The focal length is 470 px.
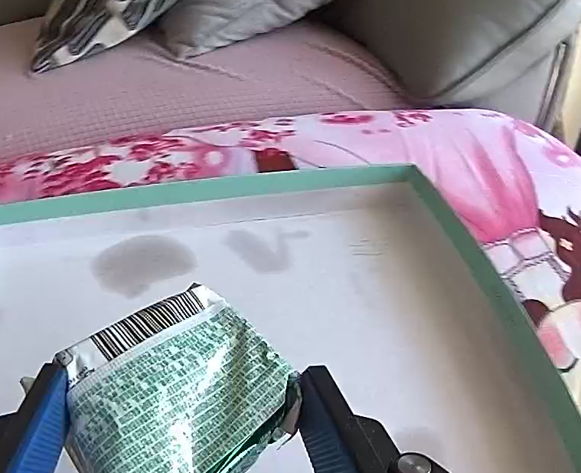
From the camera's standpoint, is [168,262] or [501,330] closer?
[501,330]

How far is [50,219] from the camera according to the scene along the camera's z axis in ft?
0.824

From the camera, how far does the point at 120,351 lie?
4.29 inches

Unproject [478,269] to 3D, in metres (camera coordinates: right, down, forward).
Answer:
(0.102, 0.017, 0.239)

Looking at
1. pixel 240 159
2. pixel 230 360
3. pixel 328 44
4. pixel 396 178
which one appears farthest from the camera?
pixel 328 44

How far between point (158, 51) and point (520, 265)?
409 millimetres

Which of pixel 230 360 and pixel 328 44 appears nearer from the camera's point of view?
pixel 230 360

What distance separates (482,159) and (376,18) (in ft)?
0.804

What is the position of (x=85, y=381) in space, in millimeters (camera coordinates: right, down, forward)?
(-48, 35, 101)

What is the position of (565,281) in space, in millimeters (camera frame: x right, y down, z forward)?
(176, 26, 260)

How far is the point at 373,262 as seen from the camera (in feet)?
0.866

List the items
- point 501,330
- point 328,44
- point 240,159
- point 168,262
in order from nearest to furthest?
point 501,330, point 168,262, point 240,159, point 328,44

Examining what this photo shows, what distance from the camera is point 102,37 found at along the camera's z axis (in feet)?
1.478

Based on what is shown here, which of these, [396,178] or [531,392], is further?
[396,178]

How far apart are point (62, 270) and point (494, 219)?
27.8 cm

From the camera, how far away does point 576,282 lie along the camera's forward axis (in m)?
0.260

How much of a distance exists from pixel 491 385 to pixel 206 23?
16.92 inches

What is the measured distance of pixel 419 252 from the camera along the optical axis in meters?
0.271

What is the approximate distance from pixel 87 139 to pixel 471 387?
13.73 inches

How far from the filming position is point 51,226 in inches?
9.95

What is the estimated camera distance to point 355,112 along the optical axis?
0.409m

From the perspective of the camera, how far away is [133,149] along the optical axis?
1.117 ft

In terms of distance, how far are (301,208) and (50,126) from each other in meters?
0.255
